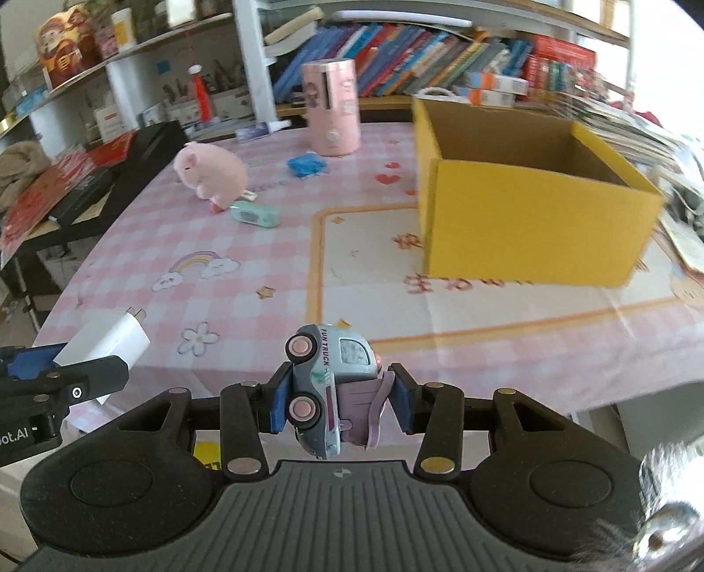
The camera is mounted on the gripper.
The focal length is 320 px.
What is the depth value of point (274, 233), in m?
Estimated at 0.38 m.
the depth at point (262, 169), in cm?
It's roughly 52 cm from the lens.
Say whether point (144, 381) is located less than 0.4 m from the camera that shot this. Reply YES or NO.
YES
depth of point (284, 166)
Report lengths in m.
Close to 0.51 m.
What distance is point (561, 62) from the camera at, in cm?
Its depth is about 56 cm.
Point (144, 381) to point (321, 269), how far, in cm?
I get 21 cm.
